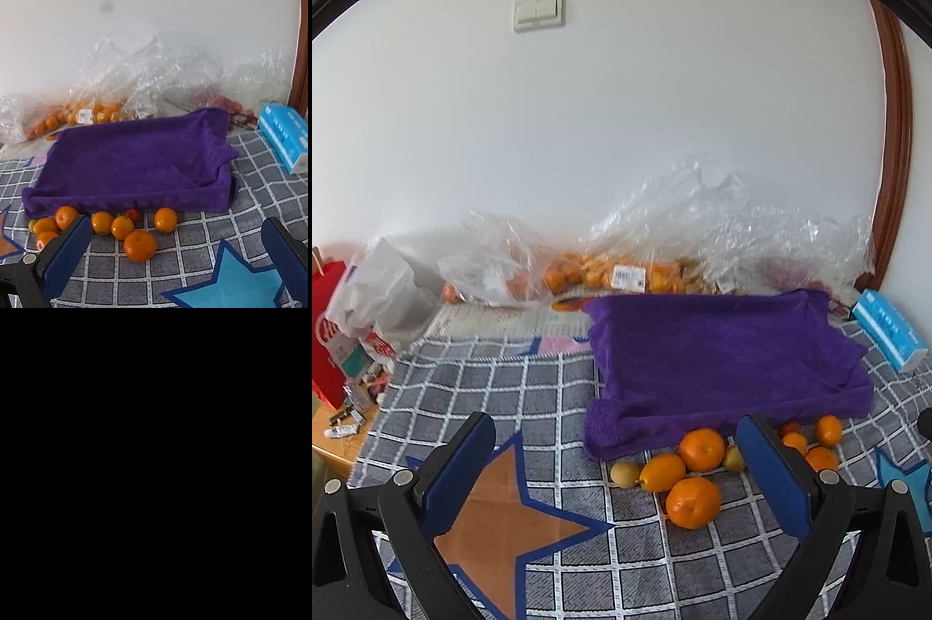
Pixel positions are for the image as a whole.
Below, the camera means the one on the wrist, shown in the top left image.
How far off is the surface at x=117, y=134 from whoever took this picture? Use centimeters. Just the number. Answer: 43.2
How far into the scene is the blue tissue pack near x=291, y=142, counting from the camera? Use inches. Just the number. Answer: 11.3
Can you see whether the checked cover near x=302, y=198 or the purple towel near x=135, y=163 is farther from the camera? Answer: purple towel
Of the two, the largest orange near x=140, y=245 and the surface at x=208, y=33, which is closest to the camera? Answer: largest orange near x=140, y=245
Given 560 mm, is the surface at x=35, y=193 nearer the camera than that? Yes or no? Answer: Yes.
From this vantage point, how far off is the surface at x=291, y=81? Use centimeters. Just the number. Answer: 50.3
